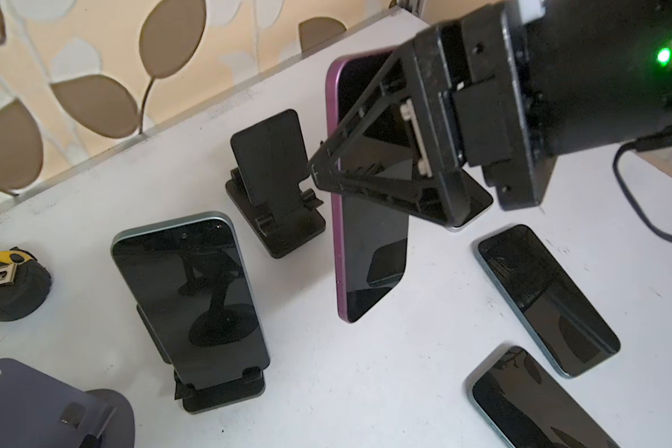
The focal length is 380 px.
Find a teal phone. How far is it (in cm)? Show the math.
Pixel: (188, 295)
Endpoints: (145, 327), (252, 295)
Size in the image = √((252 − 145)² + (327 − 295)²) = 112 px
Physical size ≈ 7.4 cm
Depth = focal length × physical size ÷ size in the image = 380 × 7.4 ÷ 112 = 25.1 cm
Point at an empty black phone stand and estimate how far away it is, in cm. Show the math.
Pixel: (274, 178)
Endpoints: (254, 124), (290, 252)
Size in the image = √((290 − 254)² + (252 − 124)²) = 133 px
Physical size ≈ 12.7 cm
Depth = focal length × physical size ÷ size in the image = 380 × 12.7 ÷ 133 = 36.3 cm
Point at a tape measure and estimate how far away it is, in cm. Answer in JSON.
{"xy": [4, 285], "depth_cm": 34.5}
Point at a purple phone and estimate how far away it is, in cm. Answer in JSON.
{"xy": [370, 247], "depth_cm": 23.1}
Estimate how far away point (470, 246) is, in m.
0.413
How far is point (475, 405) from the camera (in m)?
0.329
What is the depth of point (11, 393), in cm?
23.9
